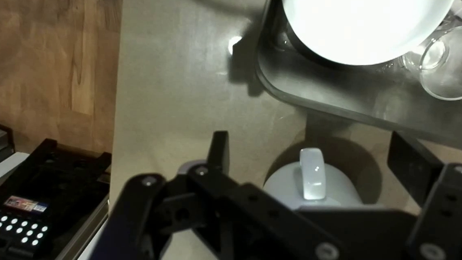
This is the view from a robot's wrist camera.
gripper aperture needed for the handle? Tell me briefly. -> Maybe 0.5 in.
I need the length of the handle. Tell me briefly. -> I'd put the handle at 1.2 in.
From this vantage point, how far off is the handle? Tell me briefly. -> It's roughly 7.0 in from the lens.
